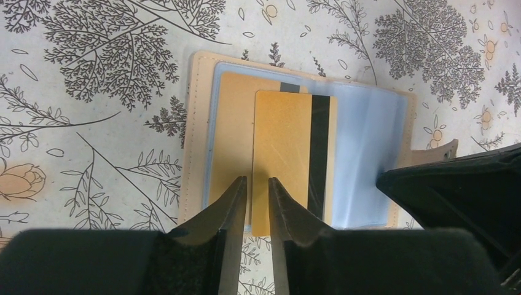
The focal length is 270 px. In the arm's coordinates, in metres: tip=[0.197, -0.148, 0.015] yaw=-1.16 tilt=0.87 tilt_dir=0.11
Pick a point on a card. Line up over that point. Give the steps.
Card: at (295, 117)
Spot straight below the gripper: (254, 181)
Error right in the picture ≈ 0.025 m
Error up in the picture ≈ 0.038 m
Picture right, in the arm's axes = (cos(yaw), sin(yaw)) = (cos(-1.16), sin(-1.16)) = (0.399, -0.917)
Picture up, in the arm's axes = (-sin(yaw), cos(yaw)) = (0.917, 0.399)
Move = error right * picture right + error up * picture up = 0.025 * (0.399, -0.917) + 0.038 * (0.917, 0.399) = (0.045, -0.008) m
Goal = tip + move = (0.197, -0.148) + (0.045, -0.008) = (0.242, -0.156) m
Length of the move = sqrt(0.045^2 + (-0.008)^2) = 0.046 m
Lined up before moving (within 0.02 m)? 0.046 >= 0.02, so no
